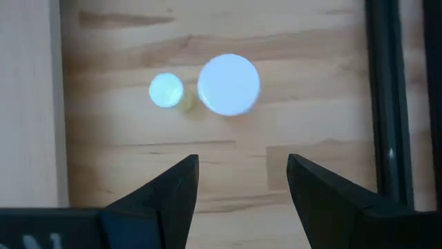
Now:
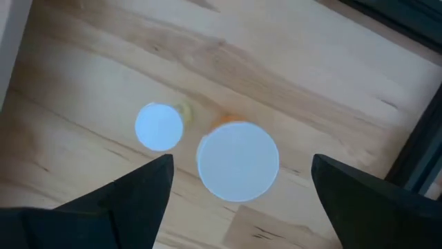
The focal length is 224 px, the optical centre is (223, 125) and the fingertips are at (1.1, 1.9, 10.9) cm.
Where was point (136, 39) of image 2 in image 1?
[132, 65]
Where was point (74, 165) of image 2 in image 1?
[129, 178]
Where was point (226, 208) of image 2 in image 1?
[257, 156]
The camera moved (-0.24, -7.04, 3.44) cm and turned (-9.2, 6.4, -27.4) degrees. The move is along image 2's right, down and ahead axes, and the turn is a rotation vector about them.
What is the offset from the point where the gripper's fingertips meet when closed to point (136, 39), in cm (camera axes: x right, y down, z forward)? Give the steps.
In image 1: (132, 65)
Lens distortion: small
Without the rotation = (132, 65) rotated by (9.2, -6.4, 27.4) degrees = (147, -25)
Parallax in y = -25 - 39 = -64 px
Pixels from centre = -25 - 125 = -150 px
Depth = (focal length * move down - pixels from centre * move ahead) / parallax = (224 * (-7.04) - (-150) * 3.44) / (-64) = (-1576.96 - (-516)) / (-64) = -1060.96 / (-64) = 16.6 cm
Right of the camera = (x - centre x) * depth / focal length = (136 - 223) * 16.6 / 224 = -6.4 cm
Down from the camera = (y - centre y) * depth / focal length = (39 - 125) * 16.6 / 224 = -6.4 cm
Offset = (right, down, depth) - fingertips = (-6.4, -6.4, 16.6) - (1.1, 1.9, 10.9) = (-7.5, -8.3, 5.7) cm
Between the fingers? no
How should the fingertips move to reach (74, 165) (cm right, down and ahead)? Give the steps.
In image 1: (129, 178)
Lens distortion: small
Without the rotation = (129, 178) rotated by (9.2, -6.4, 27.4) degrees = (94, 87)
Parallax in y = 87 - 165 = -78 px
Pixels from centre = 87 - 125 = -38 px
Depth = (focal length * move down - pixels from centre * move ahead) / parallax = (224 * (-7.04) - (-38) * 3.44) / (-78) = (-1576.96 - (-130.72)) / (-78) = -1446.24 / (-78) = 18.5 cm
Right of the camera = (x - centre x) * depth / focal length = (74 - 223) * 18.5 / 224 = -12.3 cm
Down from the camera = (y - centre y) * depth / focal length = (165 - 125) * 18.5 / 224 = 3.3 cm
Offset = (right, down, depth) - fingertips = (-12.3, 3.3, 18.5) - (1.1, 1.9, 10.9) = (-13.4, 1.4, 7.6) cm
Between the fingers? no
